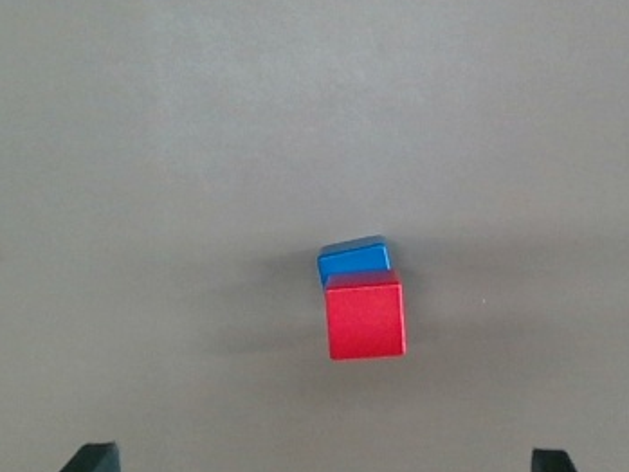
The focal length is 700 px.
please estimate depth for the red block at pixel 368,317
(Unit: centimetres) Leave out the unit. 45.0
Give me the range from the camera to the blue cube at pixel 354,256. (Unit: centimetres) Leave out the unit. 49.6
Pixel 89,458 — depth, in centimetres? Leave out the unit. 14.5
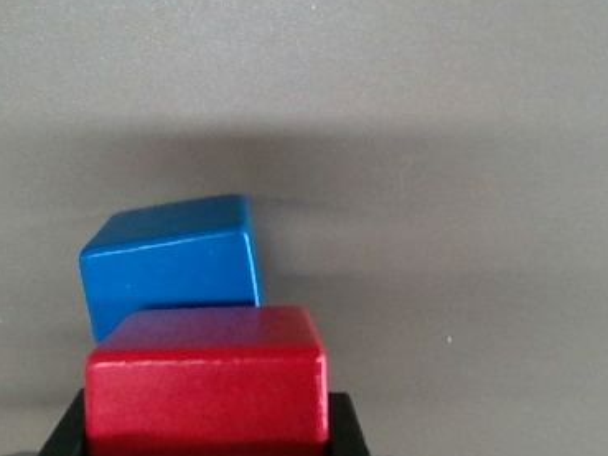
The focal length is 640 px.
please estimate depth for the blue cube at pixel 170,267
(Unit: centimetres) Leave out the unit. 18.1
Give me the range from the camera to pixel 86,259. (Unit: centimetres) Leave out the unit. 17.8
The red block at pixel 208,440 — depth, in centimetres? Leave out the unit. 13.7
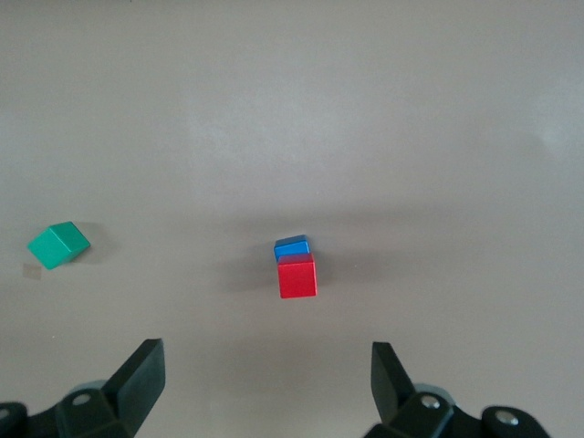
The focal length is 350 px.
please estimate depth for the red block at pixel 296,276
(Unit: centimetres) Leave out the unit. 47.1
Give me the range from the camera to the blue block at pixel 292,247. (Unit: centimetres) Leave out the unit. 51.7
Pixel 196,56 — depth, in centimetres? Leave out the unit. 52.1
